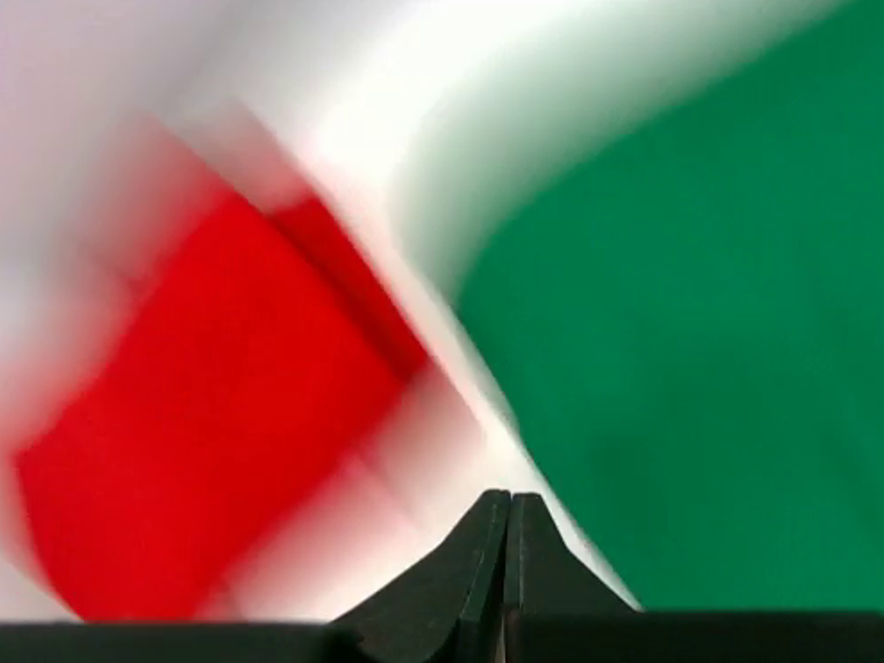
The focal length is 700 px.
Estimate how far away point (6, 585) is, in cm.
44.5
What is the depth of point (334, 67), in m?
0.401
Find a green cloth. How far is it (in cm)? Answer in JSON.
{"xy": [790, 338], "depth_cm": 29.5}
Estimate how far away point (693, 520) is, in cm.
32.0
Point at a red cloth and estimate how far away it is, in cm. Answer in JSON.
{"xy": [266, 352], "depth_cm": 35.6}
